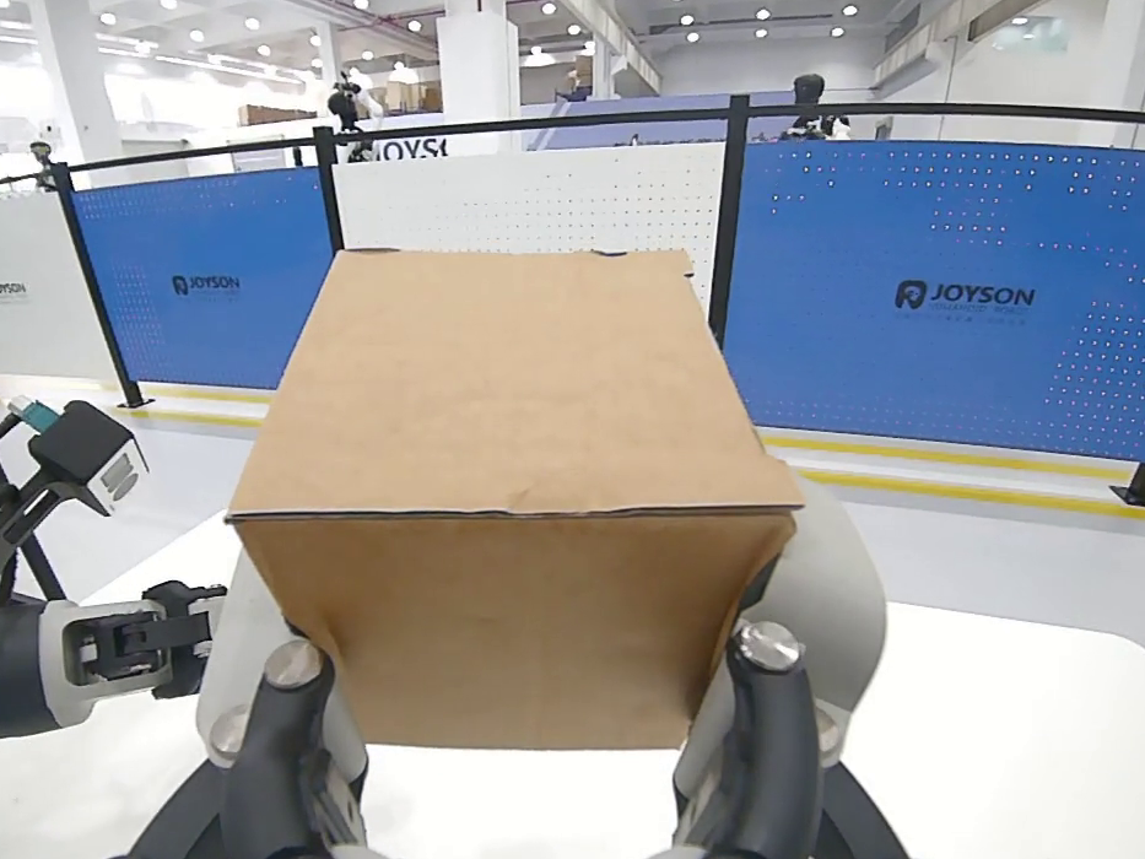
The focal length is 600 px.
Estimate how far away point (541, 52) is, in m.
5.486
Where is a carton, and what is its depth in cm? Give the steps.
Pixel: (513, 492)
Edge pixels: (231, 500), (804, 500)
Size in the image = 804 − 231 = 573 px
Physical size ≈ 7.9 cm
Depth = focal length × physical size ÷ size in the image = 600 × 7.9 ÷ 573 = 8.3 cm
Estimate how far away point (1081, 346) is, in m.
1.659
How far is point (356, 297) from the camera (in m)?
0.117
